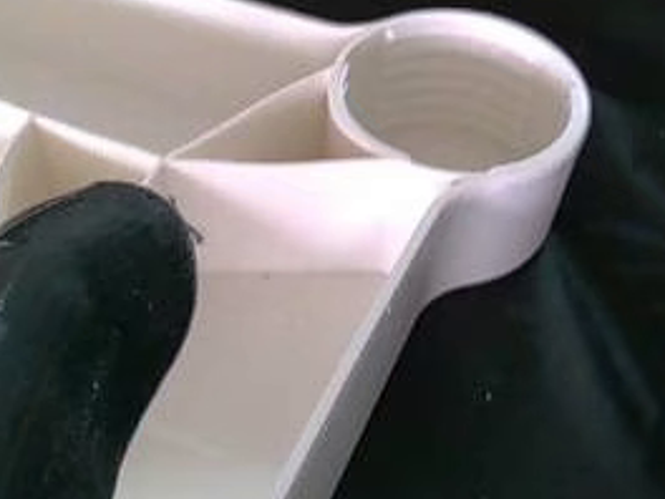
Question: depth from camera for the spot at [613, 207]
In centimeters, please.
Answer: about 28.0 cm

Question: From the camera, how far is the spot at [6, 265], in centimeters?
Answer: about 7.6 cm

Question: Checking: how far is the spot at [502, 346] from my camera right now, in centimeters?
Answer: about 24.7 cm

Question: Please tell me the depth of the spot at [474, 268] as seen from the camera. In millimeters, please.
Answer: about 251 mm

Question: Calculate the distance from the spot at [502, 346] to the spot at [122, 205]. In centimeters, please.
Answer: about 16.8 cm

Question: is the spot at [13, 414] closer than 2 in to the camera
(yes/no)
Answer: no

